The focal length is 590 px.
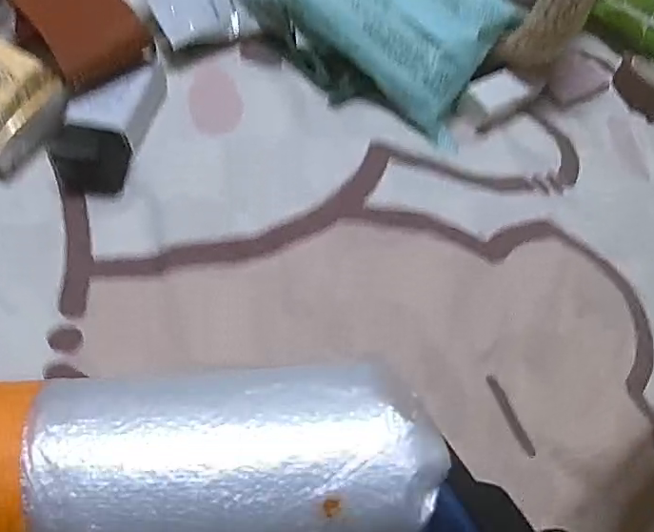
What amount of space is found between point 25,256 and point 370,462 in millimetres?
193

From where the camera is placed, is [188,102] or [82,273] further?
[188,102]

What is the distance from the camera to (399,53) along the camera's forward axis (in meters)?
0.287

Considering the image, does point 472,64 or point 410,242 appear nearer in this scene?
point 410,242

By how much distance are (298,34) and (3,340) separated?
0.701ft

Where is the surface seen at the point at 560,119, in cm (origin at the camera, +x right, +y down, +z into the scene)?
(14.9, -8.8, 33.7)

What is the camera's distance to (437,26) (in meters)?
0.289

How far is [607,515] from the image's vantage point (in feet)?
0.716

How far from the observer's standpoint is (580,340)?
0.848 feet

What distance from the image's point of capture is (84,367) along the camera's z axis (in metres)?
0.206

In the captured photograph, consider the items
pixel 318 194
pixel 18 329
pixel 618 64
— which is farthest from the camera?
pixel 618 64

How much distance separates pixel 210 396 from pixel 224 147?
0.638 feet

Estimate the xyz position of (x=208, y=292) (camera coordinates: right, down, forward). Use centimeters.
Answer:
(-4.8, 1.1, 23.3)

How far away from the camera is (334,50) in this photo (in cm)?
29.6

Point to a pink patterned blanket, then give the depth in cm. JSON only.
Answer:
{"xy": [379, 284], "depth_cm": 25.0}

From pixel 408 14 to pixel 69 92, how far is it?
0.177 meters

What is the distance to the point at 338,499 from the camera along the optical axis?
90mm

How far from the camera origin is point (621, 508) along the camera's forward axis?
0.725ft
